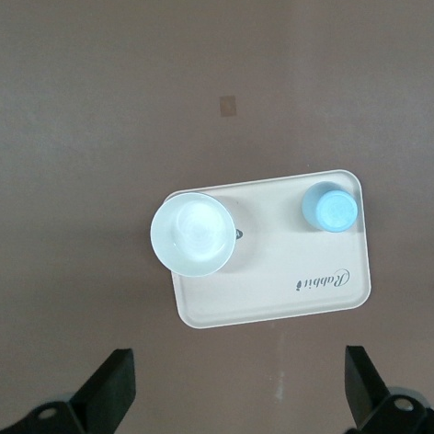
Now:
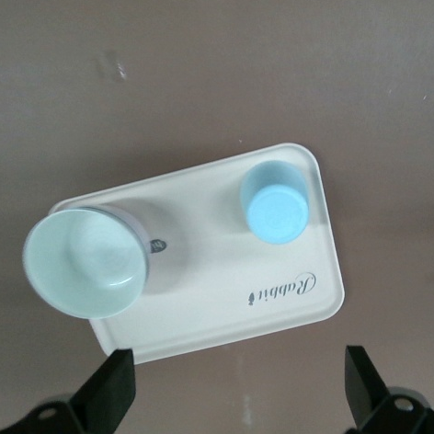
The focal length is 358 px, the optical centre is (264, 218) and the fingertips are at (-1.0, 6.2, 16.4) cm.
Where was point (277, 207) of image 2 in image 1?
[336, 205]
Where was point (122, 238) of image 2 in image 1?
[214, 223]
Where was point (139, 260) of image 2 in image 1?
[223, 241]
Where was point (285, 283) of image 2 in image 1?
[326, 276]
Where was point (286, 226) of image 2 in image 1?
[341, 219]
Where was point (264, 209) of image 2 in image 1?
[327, 206]
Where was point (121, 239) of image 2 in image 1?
[214, 223]
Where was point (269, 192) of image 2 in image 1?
[332, 195]
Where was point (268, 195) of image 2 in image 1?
[331, 196]
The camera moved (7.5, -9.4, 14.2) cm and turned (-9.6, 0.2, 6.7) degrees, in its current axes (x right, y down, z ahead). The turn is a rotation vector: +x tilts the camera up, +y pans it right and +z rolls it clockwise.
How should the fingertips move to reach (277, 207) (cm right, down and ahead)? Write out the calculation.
Same point in image 1: (336, 205)
Lens distortion: small
Without the rotation = (336, 205) rotated by (9.6, -0.2, -6.7) degrees = (331, 136)
Parallax in y = 136 − 207 = -71 px
Pixels from centre = 136 − 218 = -82 px
Depth = (focal length × move down − pixels from centre × move ahead) ÷ parallax = (358 × (-9.4) − (-82) × 14.2) ÷ (-71) = (-3365.2 − (-1164.4)) ÷ (-71) = -2200.8 ÷ (-71) = 31.0 cm
Right of the camera = (x − centre x) × depth ÷ focal length = (277 − 264) × 31.0 ÷ 358 = 1.1 cm
Down from the camera = (y − centre y) × depth ÷ focal length = (207 − 218) × 31.0 ÷ 358 = -1.0 cm
From the fingertips = (right, down, depth) − fingertips = (1.1, -1.0, 31.0) − (-1.0, 6.2, 16.4) = (2.1, -7.2, 14.6) cm
Between the fingers? no
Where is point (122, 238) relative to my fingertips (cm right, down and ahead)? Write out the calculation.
Same point in image 1: (214, 223)
Lens distortion: small
Without the rotation = (214, 223) rotated by (9.6, -0.2, -6.7) degrees = (210, 169)
Parallax in x = 210 − 122 = 88 px
Pixels from centre = 210 − 264 = -54 px
Depth = (focal length × move right − pixels from centre × move ahead) ÷ parallax = (358 × 7.5 − (-54) × 14.2) ÷ 88 = (2685 − (-766.8)) ÷ 88 = 3451.8 ÷ 88 = 39.2 cm
Right of the camera = (x − centre x) × depth ÷ focal length = (122 − 264) × 39.2 ÷ 358 = -15.5 cm
Down from the camera = (y − centre y) × depth ÷ focal length = (238 − 218) × 39.2 ÷ 358 = 2.2 cm
From the fingertips = (right, down, depth) − fingertips = (-15.5, 2.2, 39.2) − (-1.0, 6.2, 16.4) = (-14.5, -4.0, 22.8) cm
Between the fingers? no
